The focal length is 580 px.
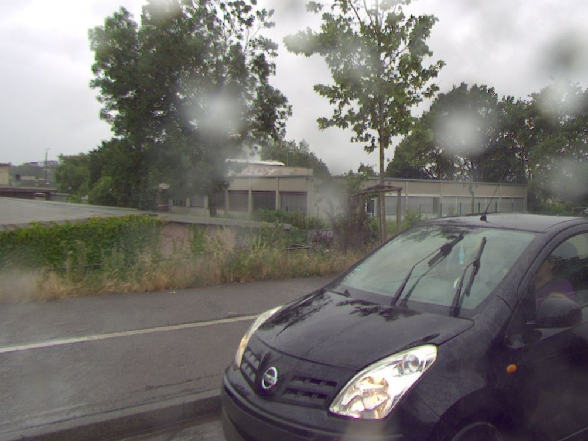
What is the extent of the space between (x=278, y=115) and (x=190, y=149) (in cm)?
687

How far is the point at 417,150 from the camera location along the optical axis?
75.4m

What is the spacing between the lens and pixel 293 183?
4915 centimetres

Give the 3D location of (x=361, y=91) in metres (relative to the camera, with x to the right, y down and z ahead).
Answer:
(1.40, -2.56, 11.78)

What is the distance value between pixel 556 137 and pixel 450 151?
49.7ft

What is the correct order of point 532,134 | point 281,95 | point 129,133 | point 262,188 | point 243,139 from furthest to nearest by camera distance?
point 532,134 → point 262,188 → point 243,139 → point 281,95 → point 129,133

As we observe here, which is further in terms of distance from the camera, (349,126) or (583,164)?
(583,164)

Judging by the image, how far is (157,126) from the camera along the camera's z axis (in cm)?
3358

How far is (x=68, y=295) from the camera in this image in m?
7.95

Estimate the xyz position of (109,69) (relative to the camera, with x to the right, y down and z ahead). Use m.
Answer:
(-9.53, -7.65, 31.67)

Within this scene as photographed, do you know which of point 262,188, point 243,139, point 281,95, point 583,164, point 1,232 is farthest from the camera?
point 583,164

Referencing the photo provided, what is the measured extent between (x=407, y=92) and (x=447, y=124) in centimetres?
6196

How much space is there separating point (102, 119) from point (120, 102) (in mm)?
2627

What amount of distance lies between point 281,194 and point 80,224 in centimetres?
3260

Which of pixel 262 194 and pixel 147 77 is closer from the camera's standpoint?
pixel 147 77

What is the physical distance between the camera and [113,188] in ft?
177

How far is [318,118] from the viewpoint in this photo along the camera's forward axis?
39.6ft

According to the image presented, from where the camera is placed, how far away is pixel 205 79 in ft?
112

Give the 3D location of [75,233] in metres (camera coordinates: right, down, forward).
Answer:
(-6.67, 0.36, 19.05)

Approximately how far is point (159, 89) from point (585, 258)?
3103cm

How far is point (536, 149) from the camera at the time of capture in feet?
196

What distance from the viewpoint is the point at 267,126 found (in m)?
38.0

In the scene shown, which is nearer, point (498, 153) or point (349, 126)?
point (349, 126)
